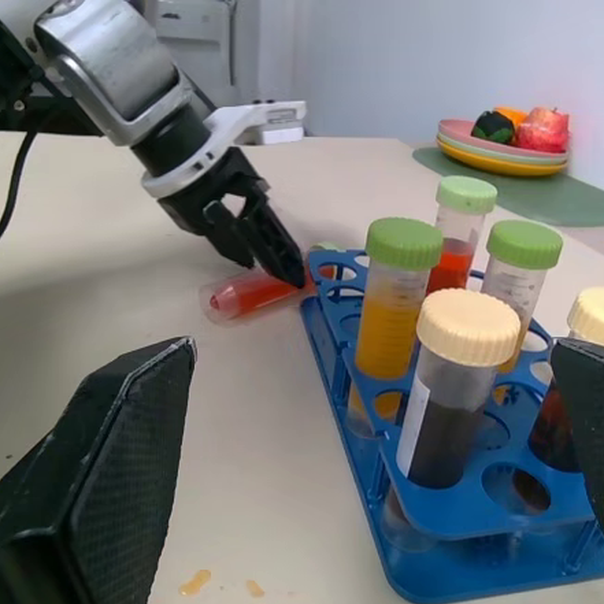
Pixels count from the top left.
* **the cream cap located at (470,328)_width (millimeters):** 33
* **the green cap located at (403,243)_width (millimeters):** 33
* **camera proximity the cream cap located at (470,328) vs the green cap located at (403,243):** cream cap
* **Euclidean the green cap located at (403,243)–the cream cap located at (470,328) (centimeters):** 7.0
